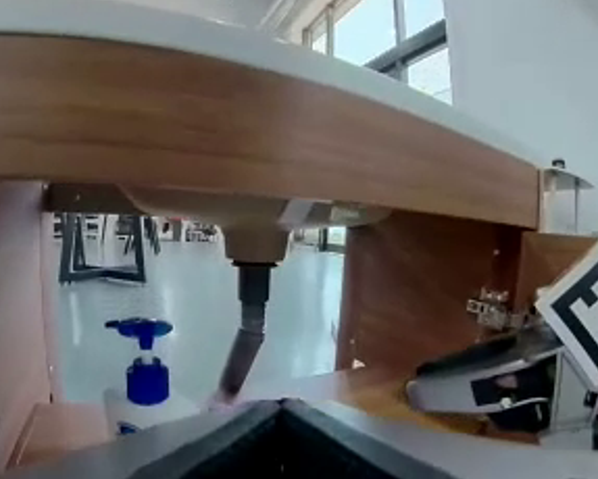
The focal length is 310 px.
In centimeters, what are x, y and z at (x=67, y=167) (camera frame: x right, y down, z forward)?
(-10.4, -3.3, 11.9)

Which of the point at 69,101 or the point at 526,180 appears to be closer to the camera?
the point at 69,101

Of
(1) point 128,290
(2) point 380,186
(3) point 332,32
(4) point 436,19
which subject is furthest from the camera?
(3) point 332,32

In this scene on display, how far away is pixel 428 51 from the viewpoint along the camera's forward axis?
311.9 cm

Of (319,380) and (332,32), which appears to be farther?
(332,32)

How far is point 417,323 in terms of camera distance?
490mm

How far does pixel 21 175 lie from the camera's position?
0.359 ft

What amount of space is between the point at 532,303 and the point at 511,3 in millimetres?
3009

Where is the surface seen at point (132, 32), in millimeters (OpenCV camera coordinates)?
(-82, -105, 127)

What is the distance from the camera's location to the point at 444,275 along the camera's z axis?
0.450 m

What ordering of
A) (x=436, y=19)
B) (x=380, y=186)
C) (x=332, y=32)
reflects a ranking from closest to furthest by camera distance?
1. (x=380, y=186)
2. (x=436, y=19)
3. (x=332, y=32)

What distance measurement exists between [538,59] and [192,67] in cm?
285.1

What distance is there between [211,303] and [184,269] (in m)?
0.957

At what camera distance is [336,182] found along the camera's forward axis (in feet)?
0.622

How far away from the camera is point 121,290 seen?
1.452 m

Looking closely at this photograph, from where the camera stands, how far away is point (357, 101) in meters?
0.195

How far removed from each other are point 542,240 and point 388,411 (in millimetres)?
285

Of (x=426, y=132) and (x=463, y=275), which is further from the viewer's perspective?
(x=463, y=275)

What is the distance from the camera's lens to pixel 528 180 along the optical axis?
0.317m

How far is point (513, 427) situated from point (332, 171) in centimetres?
22.5

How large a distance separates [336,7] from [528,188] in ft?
18.967

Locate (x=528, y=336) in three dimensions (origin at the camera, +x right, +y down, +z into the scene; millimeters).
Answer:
(178, 74, 211)

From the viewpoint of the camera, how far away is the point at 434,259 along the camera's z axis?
1.532ft
